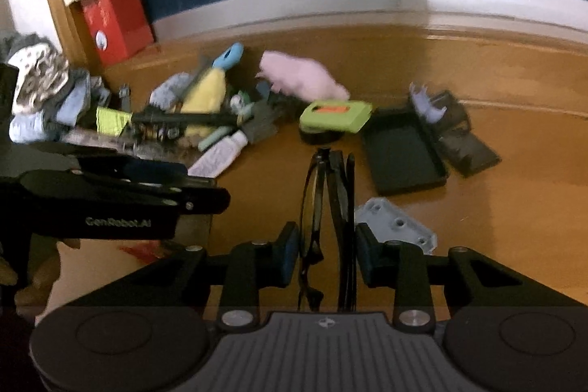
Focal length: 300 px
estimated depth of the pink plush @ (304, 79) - 322mm
